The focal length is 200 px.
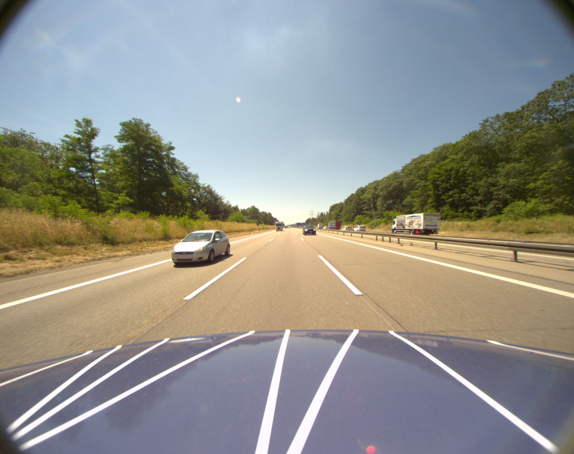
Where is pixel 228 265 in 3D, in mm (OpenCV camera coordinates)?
(-2657, 1609, 8971)

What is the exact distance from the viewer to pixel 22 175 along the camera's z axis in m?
21.5

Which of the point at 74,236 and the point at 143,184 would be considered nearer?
the point at 74,236

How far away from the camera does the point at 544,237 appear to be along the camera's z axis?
72.5ft

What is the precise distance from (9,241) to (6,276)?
11.1 feet

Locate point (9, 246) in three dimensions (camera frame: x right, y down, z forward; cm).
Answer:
(-1240, 76, 898)

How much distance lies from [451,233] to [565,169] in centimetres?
1804

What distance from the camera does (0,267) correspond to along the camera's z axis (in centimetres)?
785

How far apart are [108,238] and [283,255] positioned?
39.7 feet

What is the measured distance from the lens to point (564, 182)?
3106 centimetres

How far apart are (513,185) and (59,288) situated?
60.4 m

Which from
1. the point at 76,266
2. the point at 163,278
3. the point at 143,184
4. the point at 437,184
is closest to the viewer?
the point at 163,278

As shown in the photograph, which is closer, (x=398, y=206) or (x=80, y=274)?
(x=80, y=274)

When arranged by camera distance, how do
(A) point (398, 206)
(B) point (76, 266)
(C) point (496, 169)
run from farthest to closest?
(A) point (398, 206) → (C) point (496, 169) → (B) point (76, 266)

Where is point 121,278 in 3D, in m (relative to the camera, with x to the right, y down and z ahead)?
(-6.28, 1.84, 7.62)

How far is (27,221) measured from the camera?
1037cm

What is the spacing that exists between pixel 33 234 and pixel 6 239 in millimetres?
1076

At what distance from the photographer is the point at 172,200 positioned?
4092cm

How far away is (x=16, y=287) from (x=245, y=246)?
12.3 meters

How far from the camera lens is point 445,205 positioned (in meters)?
51.7

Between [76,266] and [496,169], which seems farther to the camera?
[496,169]

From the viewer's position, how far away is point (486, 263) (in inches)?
310

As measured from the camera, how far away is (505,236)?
86.0 feet
